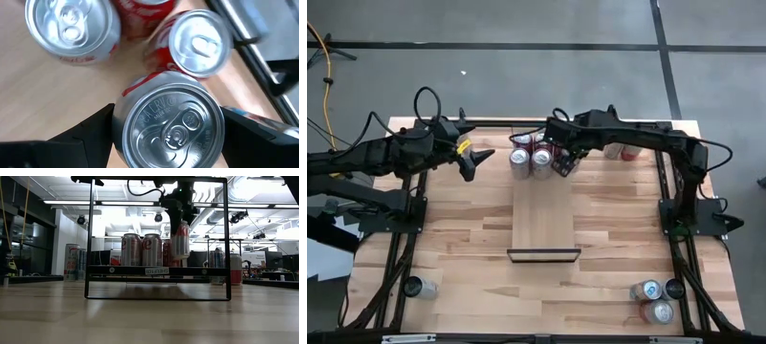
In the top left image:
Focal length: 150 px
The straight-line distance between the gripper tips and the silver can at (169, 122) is 3.1 centimetres.
